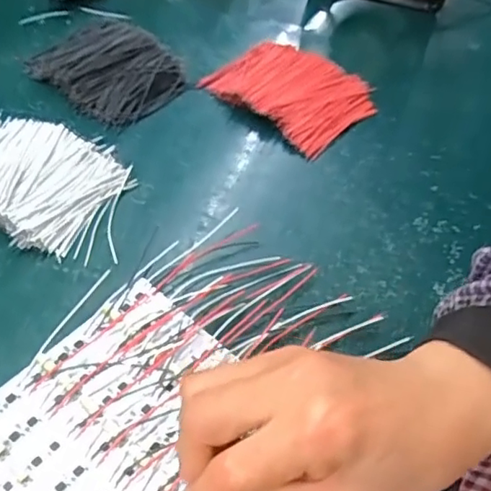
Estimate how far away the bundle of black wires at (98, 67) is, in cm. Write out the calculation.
Edges: (26, 64), (190, 87)
Actual span ≈ 13.0 cm
Span in pixels = √((190 − 26)² + (87 − 64)²) = 166 px
Focal length ≈ 580 px
Depth = focal length × actual span / span in pixels = 580 × 13.0 / 166 = 45.4 cm
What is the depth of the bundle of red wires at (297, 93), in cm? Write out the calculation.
Edges: (197, 83), (376, 112)
Actual span ≈ 14.2 cm
Span in pixels = √((376 − 197)² + (112 − 83)²) = 181 px
Depth = focal length × actual span / span in pixels = 580 × 14.2 / 181 = 45.5 cm
